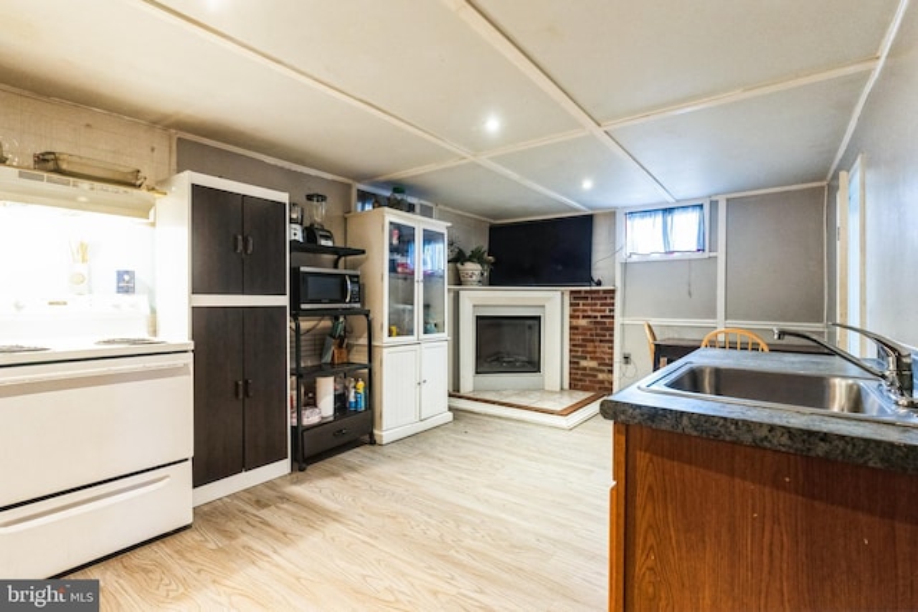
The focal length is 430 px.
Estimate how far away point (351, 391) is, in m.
3.395
